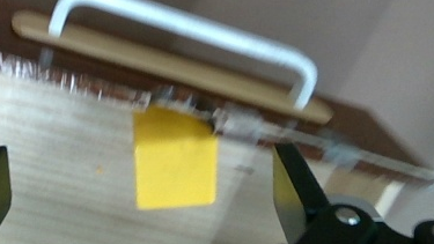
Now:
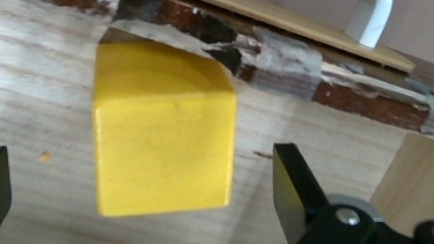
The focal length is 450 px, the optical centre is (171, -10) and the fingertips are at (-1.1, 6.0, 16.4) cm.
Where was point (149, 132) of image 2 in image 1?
[166, 161]
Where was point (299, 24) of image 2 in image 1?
[257, 94]
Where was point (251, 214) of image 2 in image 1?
[235, 207]
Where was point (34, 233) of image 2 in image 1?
[91, 218]
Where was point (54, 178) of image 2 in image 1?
[105, 183]
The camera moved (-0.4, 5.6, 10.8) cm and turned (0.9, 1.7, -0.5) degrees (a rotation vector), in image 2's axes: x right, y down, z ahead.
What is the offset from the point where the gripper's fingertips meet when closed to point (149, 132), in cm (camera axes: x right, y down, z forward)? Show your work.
Match in image 1: (166, 161)
Lens distortion: small, but there's too little parallax to triangulate reliably
Depth ≈ 14.0 cm
Right of the camera = (x - centre x) × depth / focal length = (149 - 171) × 14.0 / 450 = -0.7 cm
Down from the camera = (y - centre y) × depth / focal length = (132 - (-10)) × 14.0 / 450 = 4.4 cm
Offset = (right, down, depth) - fingertips = (-0.7, 4.4, 14.0) - (-1.1, 6.0, 16.4) = (0.4, -1.6, -2.4) cm
Between the fingers? maybe
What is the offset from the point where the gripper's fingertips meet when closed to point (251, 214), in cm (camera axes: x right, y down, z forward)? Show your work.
Match in image 1: (235, 207)
Lens distortion: small
Without the rotation = (235, 207) rotated by (-0.9, -1.7, 0.5) degrees = (220, 215)
Disparity in x = 220 - 251 = -31 px
Pixels from centre = 220 - 171 = 49 px
Depth = (focal length × move right - pixels from centre × move ahead) / disparity = (450 × (-0.4) - 49 × 10.8) / (-31) = (-180 - 529.2) / (-31) = -709.2 / (-31) = 22.9 cm
Right of the camera ≈ 4.1 cm
Down from the camera ≈ 11.6 cm
Offset = (right, down, depth) - fingertips = (4.1, 11.6, 22.9) - (-1.1, 6.0, 16.4) = (5.2, 5.6, 6.5) cm
Between the fingers? no
